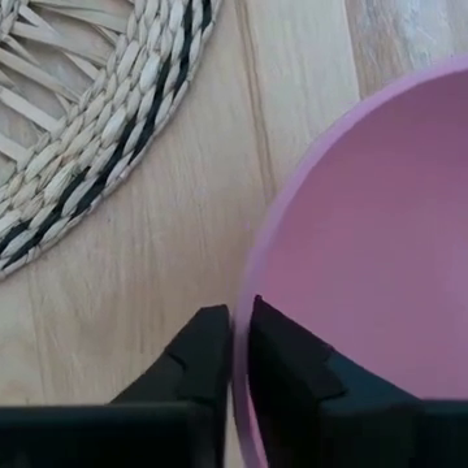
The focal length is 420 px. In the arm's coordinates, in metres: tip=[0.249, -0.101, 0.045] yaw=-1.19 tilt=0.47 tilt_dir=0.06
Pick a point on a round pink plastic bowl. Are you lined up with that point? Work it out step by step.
Round pink plastic bowl: at (428, 252)
Going straight down, the gripper lands at: (197, 301)
Offset right in the picture ≈ 0.073 m
Offset up in the picture ≈ 0.017 m
Picture right, in the arm's axes = (cos(yaw), sin(yaw)) = (cos(-1.19), sin(-1.19)) = (0.372, -0.928)
Picture up, in the arm's axes = (-sin(yaw), cos(yaw)) = (0.928, 0.372)
Move = offset right × picture right + offset up × picture up = 0.073 × (0.372, -0.928) + 0.017 × (0.928, 0.372) = (0.043, -0.061) m
Goal = tip + move = (0.249, -0.101) + (0.043, -0.061) = (0.292, -0.162) m
Distance to move = √(0.043² + (-0.061)²) = 0.075 m
Lined up (within 0.02 m)? 0.075 ≥ 0.02, so no
